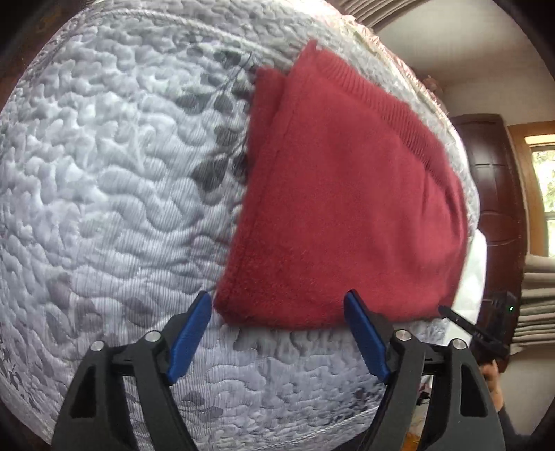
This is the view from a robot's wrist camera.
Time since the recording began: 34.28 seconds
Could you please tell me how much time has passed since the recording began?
34.28 seconds.
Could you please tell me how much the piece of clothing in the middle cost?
I'm sorry, but the photo doesn't show what it cost.
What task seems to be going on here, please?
Folding a garment, it seems.
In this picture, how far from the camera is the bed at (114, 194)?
Estimated at 11cm.
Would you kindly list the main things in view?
Red garment, grey patterned bedding, dark gripper fingers, part of a person.
